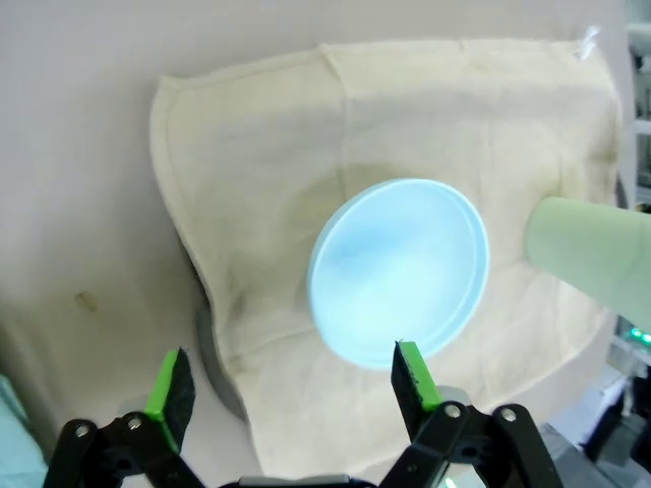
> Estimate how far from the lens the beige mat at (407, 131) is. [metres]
0.223
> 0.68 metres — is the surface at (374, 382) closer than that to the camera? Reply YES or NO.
YES.
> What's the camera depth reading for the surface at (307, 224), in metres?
0.226
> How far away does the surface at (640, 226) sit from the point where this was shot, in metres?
0.178
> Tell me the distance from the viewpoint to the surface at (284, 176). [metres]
0.208
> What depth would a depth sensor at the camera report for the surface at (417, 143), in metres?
0.229
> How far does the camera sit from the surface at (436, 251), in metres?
0.219
